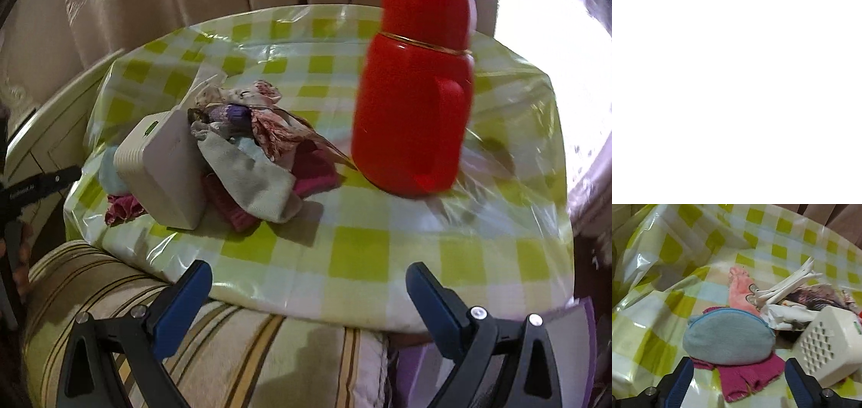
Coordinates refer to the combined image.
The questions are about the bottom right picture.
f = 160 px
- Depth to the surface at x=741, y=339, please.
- around 19.0 centimeters
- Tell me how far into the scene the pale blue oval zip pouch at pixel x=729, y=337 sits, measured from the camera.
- around 18.7 centimeters
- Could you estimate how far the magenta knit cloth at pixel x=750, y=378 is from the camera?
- around 19.4 centimeters
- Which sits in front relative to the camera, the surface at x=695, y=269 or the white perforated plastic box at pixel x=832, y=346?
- the white perforated plastic box at pixel x=832, y=346
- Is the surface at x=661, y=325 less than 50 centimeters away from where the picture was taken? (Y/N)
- Y
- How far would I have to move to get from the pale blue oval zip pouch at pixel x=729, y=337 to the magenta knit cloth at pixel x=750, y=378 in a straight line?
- around 6.3 centimeters
